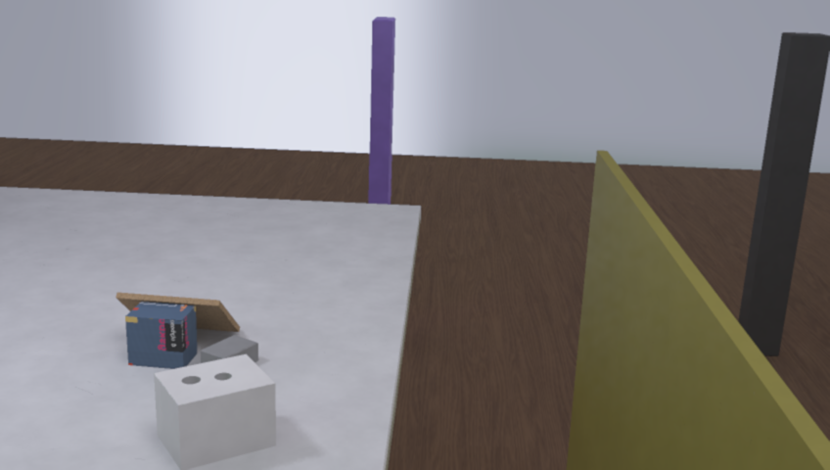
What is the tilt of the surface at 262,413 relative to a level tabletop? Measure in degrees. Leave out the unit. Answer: 90
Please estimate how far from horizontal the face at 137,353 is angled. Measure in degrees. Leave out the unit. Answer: 90
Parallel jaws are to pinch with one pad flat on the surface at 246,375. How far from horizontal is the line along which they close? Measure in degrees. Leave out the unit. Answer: 90
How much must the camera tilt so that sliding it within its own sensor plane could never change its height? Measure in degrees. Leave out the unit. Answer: 73
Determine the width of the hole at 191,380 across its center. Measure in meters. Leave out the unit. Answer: 0.02
